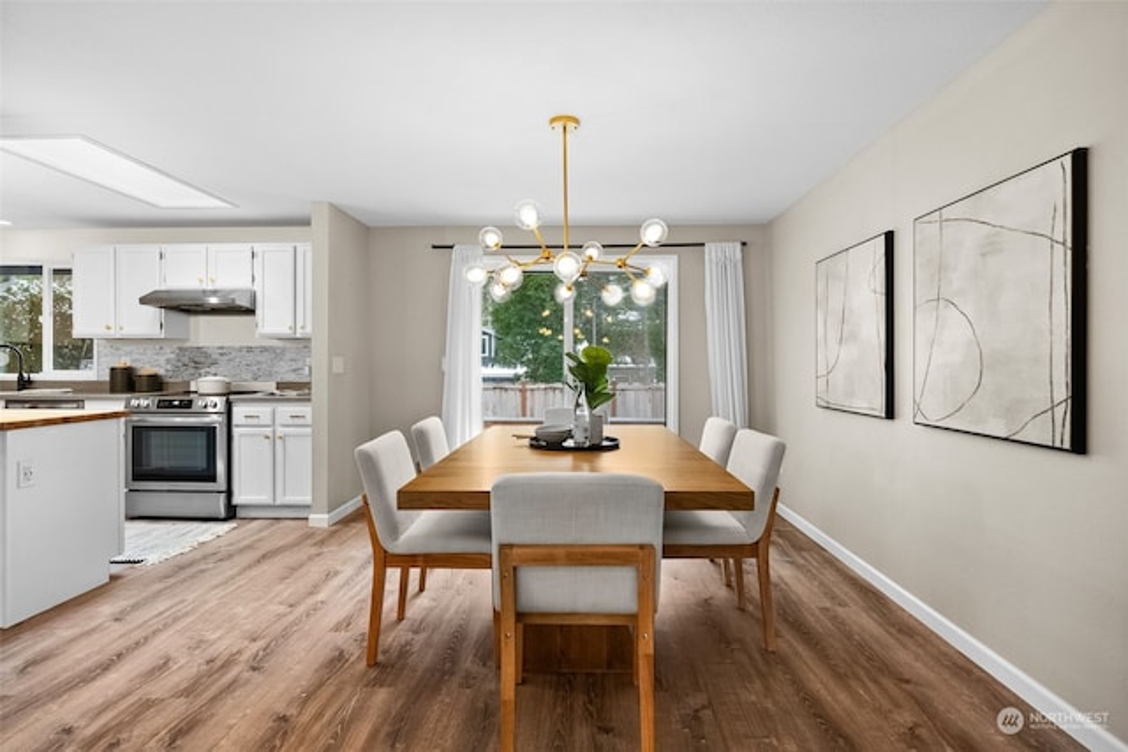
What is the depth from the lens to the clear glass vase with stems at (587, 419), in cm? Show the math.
Edge pixels: (584, 391), (581, 447)
Real size across the line of sight: about 27.2 cm
Size in the image = sqrt((584 - 581)^2 + (447 - 391)^2) = 56 px
Focal length: about 650 px
Depth = focal length * real size / size in the image = 650 * 27.2 / 56 = 315.7 cm
